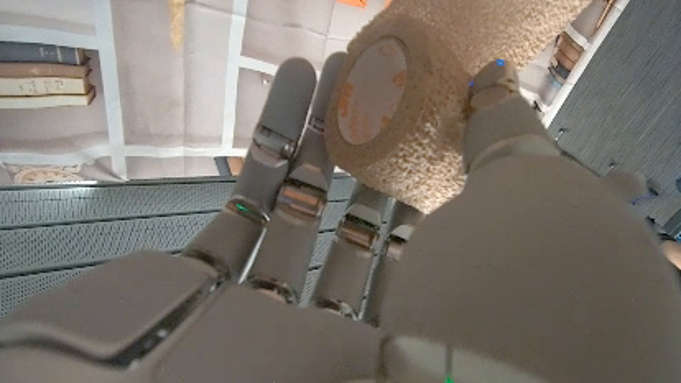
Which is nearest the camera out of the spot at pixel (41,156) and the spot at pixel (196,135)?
the spot at pixel (41,156)
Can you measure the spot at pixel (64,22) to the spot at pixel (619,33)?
about 2033 millimetres
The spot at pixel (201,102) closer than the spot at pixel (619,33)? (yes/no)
yes
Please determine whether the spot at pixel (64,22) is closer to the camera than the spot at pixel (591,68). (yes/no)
yes
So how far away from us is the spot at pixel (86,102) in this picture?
about 529 millimetres
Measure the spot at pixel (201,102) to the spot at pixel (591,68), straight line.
about 1875 millimetres
